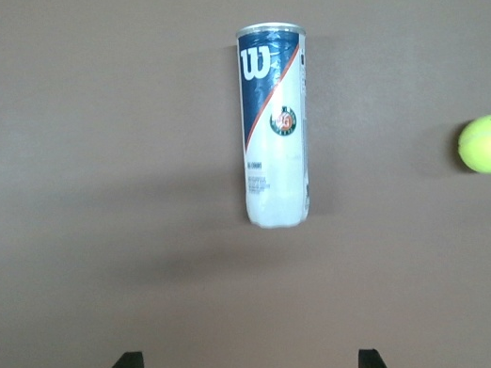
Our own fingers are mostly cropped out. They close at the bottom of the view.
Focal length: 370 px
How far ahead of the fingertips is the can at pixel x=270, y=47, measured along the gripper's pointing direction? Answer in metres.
0.219 metres
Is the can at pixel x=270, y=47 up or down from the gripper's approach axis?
up
